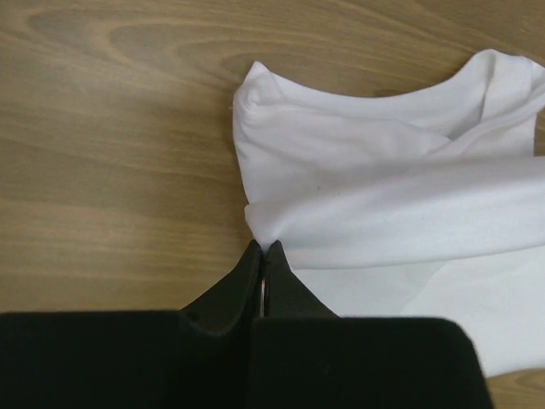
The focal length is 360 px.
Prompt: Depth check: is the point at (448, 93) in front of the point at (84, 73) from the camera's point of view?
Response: No.

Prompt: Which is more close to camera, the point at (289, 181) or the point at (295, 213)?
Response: The point at (295, 213), it seems.

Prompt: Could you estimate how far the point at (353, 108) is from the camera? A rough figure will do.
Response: Roughly 22 cm.

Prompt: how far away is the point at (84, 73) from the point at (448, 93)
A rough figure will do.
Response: Roughly 21 cm.

